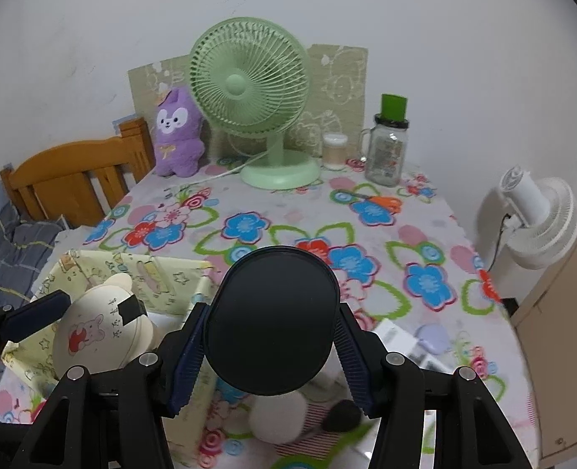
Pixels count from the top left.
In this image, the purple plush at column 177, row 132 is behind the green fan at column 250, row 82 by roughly 174mm.
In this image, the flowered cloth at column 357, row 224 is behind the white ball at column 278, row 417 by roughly 230mm.
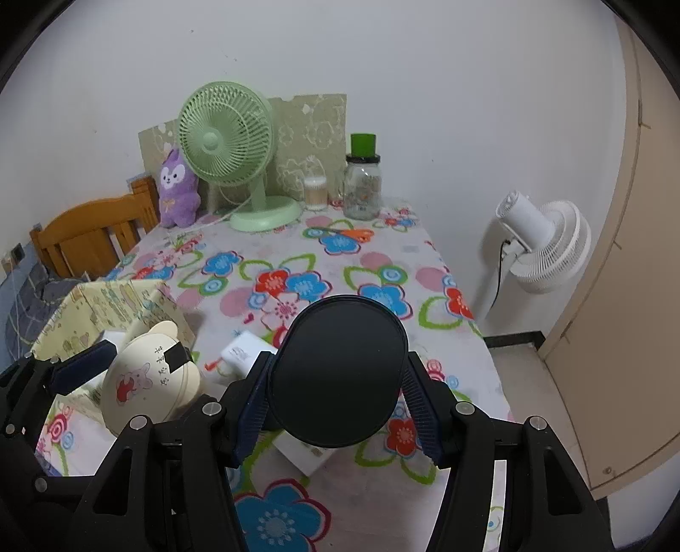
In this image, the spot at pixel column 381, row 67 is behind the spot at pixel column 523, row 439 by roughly 384mm.
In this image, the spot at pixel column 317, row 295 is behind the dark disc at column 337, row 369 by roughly 259mm.
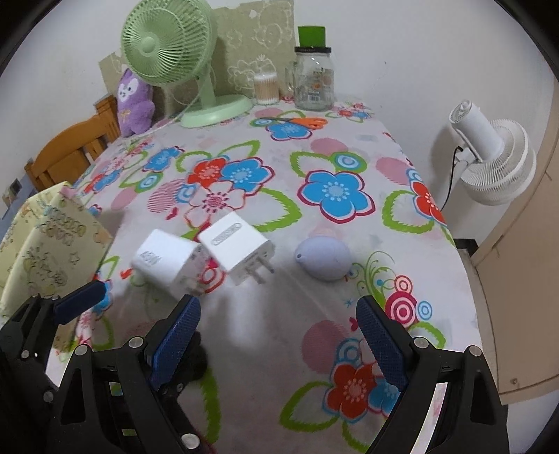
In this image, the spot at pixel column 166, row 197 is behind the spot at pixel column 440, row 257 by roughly 82mm.
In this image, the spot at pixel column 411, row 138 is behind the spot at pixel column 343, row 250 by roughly 345mm.
